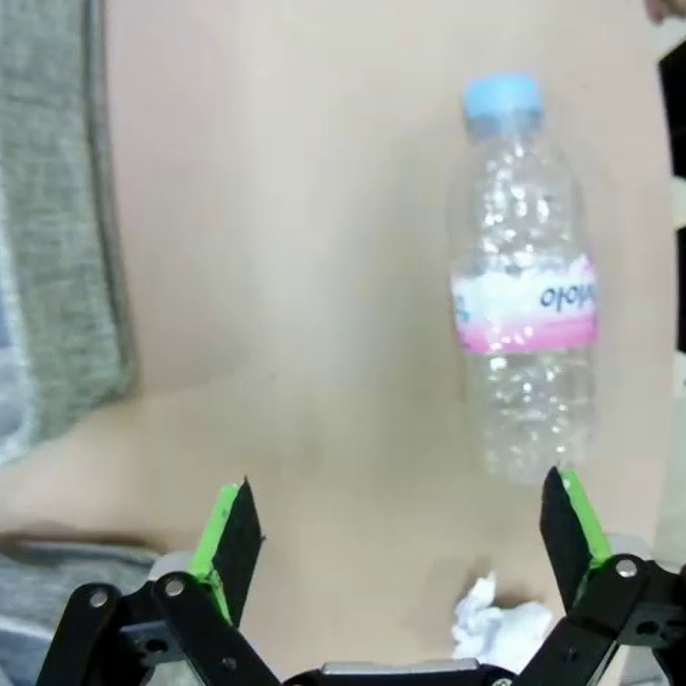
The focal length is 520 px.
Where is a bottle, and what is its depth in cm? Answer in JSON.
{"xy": [523, 273], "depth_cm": 18.3}
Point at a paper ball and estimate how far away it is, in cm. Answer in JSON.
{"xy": [502, 626], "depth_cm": 24.7}
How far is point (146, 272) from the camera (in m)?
0.228
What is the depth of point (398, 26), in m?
0.206
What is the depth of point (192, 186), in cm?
22.0
